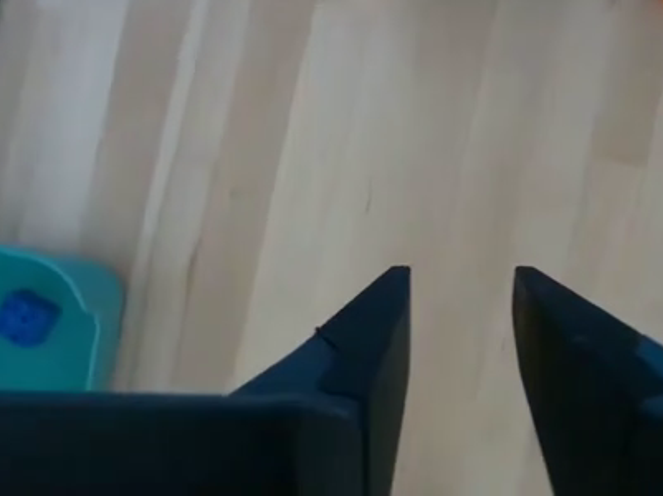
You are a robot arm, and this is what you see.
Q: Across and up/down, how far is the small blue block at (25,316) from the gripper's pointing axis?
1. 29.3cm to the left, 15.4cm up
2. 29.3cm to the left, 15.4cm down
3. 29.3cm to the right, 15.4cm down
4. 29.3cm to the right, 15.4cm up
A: 2. 29.3cm to the left, 15.4cm down
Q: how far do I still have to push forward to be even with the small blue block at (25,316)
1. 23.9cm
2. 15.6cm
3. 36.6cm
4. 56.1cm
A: 1. 23.9cm
